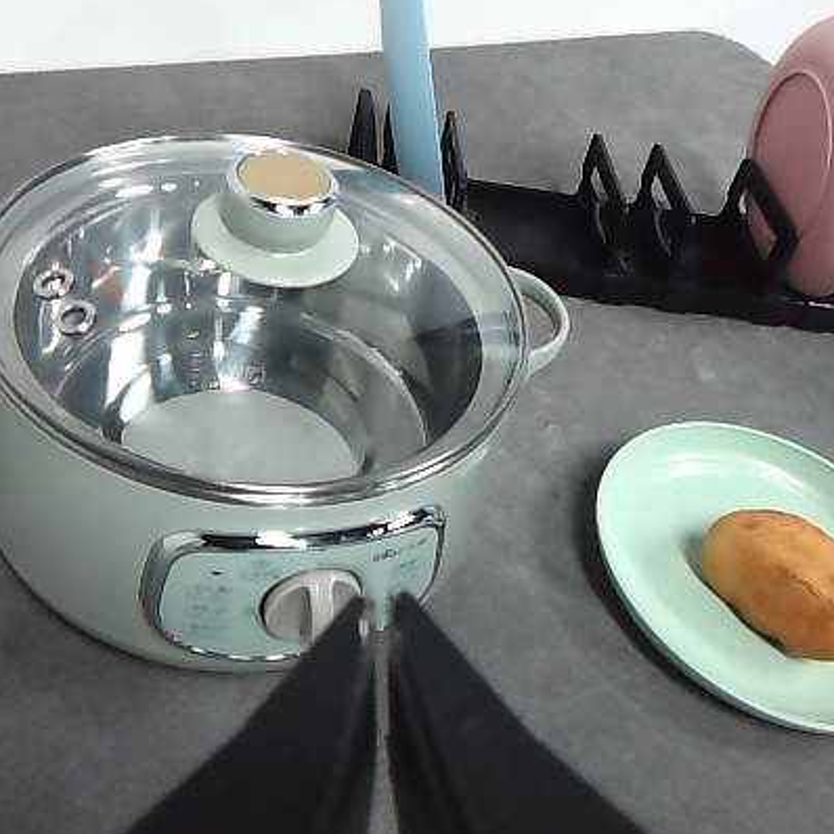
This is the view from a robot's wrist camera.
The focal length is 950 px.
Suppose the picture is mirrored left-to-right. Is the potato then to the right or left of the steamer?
left
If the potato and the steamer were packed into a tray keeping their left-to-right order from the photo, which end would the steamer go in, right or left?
left
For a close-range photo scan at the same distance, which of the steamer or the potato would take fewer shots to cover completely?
the potato
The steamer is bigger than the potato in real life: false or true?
true
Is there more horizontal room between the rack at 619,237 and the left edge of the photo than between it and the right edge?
yes
